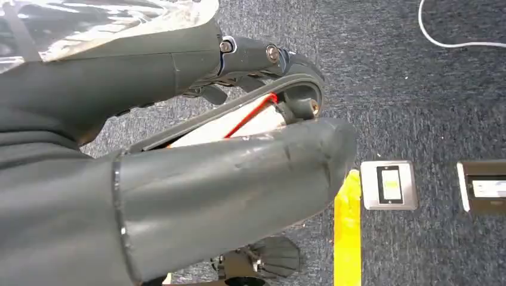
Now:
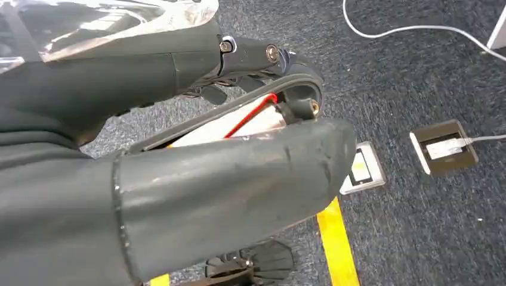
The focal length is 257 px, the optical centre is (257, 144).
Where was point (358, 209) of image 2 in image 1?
[380, 228]
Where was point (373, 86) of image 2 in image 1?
[430, 102]
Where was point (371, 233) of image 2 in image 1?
[387, 256]
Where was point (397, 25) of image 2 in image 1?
[476, 38]
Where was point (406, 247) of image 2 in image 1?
[420, 280]
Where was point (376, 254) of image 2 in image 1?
[387, 277]
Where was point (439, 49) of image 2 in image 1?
out of view
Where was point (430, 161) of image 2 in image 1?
[472, 198]
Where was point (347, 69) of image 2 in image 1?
[405, 76]
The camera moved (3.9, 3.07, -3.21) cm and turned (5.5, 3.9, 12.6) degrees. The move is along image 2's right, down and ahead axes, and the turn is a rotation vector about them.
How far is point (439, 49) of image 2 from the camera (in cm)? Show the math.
Match in image 1: out of view, so can't triangulate
Estimated depth ≈ 68.4 cm
